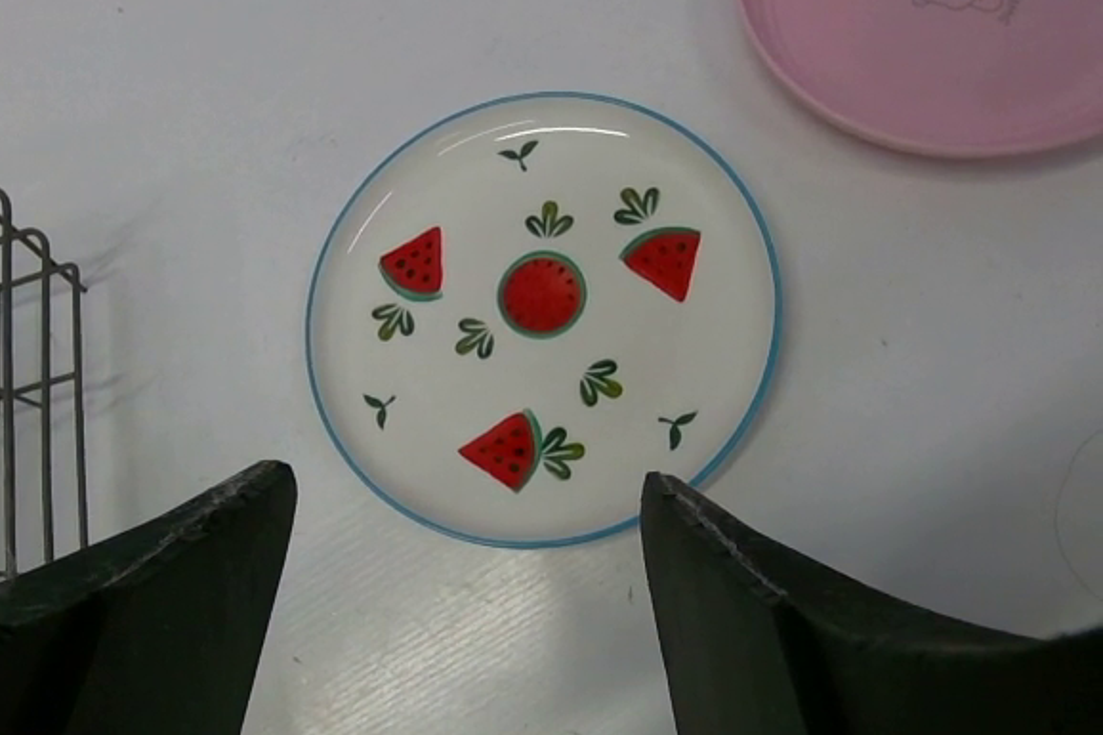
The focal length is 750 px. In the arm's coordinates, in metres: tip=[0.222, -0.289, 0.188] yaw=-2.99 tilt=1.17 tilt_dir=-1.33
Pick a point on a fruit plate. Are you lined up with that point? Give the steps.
Fruit plate: pixel (544, 308)
Where the gripper would land if lowered vertically: (557, 555)
Gap right in the image: about -0.004 m
Gap up in the image: about 0.107 m
Image right, in the arm's axes = (cos(yaw), sin(yaw)) = (cos(-2.99), sin(-2.99)) = (-0.989, -0.151)
Image up, in the arm's axes = (-sin(yaw), cos(yaw)) = (0.151, -0.989)
Move = gap right * image right + gap up * image up = -0.004 * (-0.989, -0.151) + 0.107 * (0.151, -0.989) = (0.020, -0.105) m
New position = tip + move = (0.222, -0.289) + (0.020, -0.105) = (0.242, -0.394) m
Length of the move = sqrt(0.020^2 + (-0.105)^2) = 0.107 m
Lined up (within 0.02 m)? 0.107 >= 0.02, so no
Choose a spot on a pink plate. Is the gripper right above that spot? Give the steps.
Pink plate: pixel (939, 46)
Where the gripper would land if lowered vertically: (557, 555)
Gap right in the image: about 0.173 m
Gap up in the image: about 0.216 m
Image right, in the arm's axes = (cos(yaw), sin(yaw)) = (cos(-2.99), sin(-2.99)) = (-0.989, -0.151)
Image up, in the arm's axes = (-sin(yaw), cos(yaw)) = (0.151, -0.989)
Move = gap right * image right + gap up * image up = 0.173 * (-0.989, -0.151) + 0.216 * (0.151, -0.989) = (-0.138, -0.240) m
New position = tip + move = (0.222, -0.289) + (-0.138, -0.240) = (0.084, -0.529) m
Length of the move = sqrt((-0.138)^2 + (-0.240)^2) = 0.277 m
Lined up (within 0.02 m)? 0.277 >= 0.02, so no
